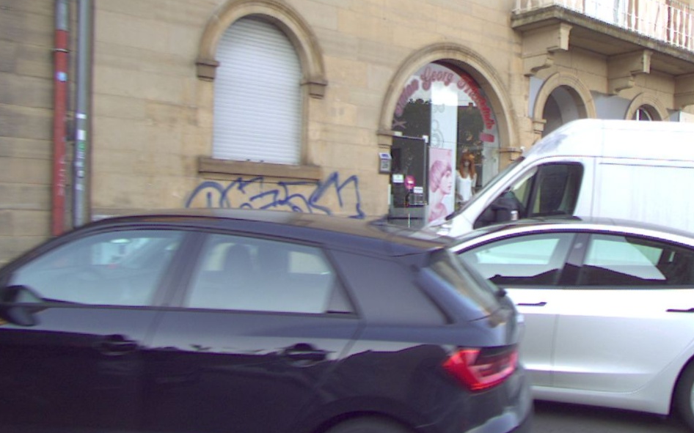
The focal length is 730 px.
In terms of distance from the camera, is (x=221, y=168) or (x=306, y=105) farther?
(x=306, y=105)

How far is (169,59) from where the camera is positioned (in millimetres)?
8786

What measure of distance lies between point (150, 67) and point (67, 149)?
4.43 feet

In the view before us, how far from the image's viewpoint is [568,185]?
23.8 feet

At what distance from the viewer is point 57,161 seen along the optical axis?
7964mm

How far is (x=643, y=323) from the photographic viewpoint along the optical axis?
4.86 meters

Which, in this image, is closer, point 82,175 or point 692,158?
point 692,158

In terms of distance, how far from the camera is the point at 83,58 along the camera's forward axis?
8205mm

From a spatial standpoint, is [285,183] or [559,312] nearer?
[559,312]

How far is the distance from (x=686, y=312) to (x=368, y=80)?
6.56 metres

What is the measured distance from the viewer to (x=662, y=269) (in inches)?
236

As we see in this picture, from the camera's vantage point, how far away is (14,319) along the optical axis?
349cm

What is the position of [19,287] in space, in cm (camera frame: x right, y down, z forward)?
(-158, 33, 362)

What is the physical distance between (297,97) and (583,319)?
6.03 metres

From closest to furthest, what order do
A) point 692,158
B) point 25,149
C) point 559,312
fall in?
point 559,312, point 692,158, point 25,149

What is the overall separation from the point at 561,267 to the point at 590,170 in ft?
8.04

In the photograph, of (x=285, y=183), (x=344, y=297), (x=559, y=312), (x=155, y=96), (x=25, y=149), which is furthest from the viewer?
(x=285, y=183)

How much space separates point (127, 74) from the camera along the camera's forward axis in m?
8.49

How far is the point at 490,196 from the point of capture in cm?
751

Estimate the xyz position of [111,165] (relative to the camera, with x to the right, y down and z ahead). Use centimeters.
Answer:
(-263, -55, 839)

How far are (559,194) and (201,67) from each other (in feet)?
14.9

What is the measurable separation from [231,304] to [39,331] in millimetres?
876

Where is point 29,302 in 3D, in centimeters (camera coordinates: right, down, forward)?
(-147, 39, 347)
